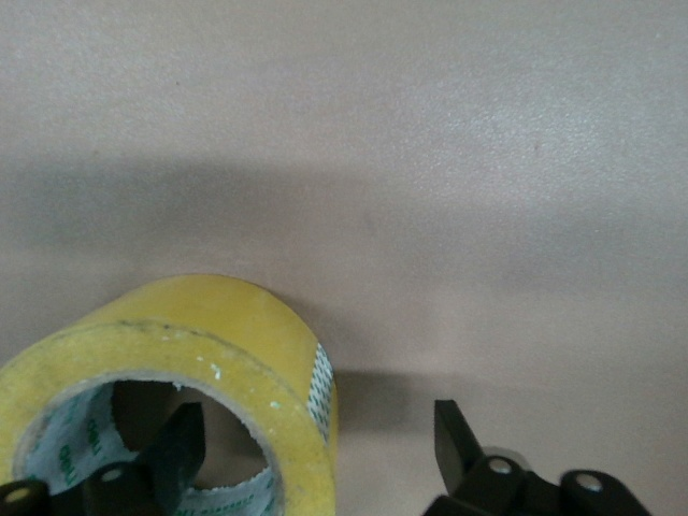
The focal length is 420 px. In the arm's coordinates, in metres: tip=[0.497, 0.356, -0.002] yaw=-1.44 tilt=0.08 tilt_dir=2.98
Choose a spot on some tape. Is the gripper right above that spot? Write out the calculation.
Tape: at (216, 335)
Spot straight below the gripper: (319, 411)
Error right in the picture ≈ -0.023 m
Error up in the picture ≈ 0.049 m
Picture right, in the arm's axes = (cos(yaw), sin(yaw)) = (cos(-1.44), sin(-1.44)) = (0.130, -0.991)
Picture up, in the arm's axes = (-sin(yaw), cos(yaw)) = (0.991, 0.130)
Move = error right * picture right + error up * picture up = -0.023 * (0.130, -0.991) + 0.049 * (0.991, 0.130) = (0.046, 0.029) m
New position = tip + move = (0.497, 0.356) + (0.046, 0.029) = (0.543, 0.385) m
Length of the move = sqrt(0.046^2 + 0.029^2) = 0.054 m
Lined up (within 0.02 m)? 0.054 >= 0.02, so no
